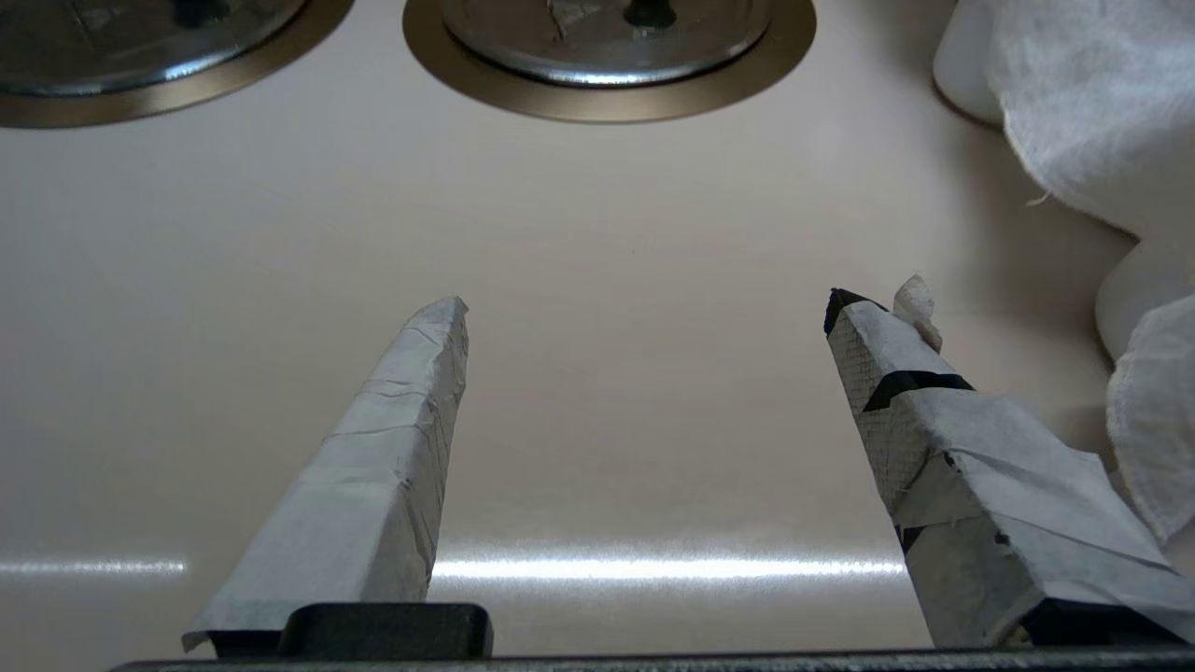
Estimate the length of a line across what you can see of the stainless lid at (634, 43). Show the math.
Actual size ≈ 19.6 cm
Edges: (464, 43), (754, 43)
Size in pixels = 754 − 464 = 290 px
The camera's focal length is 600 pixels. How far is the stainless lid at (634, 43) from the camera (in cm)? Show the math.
Depth = focal length × actual size ÷ size in pixels = 600 × 19.6 ÷ 290 = 40.6 cm
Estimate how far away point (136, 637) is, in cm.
21.5
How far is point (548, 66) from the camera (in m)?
0.388
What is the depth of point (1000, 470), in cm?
7.7
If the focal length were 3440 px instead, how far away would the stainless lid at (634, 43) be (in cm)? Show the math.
Depth = focal length × actual size ÷ size in pixels = 3440 × 19.6 ÷ 290 = 232.5 cm
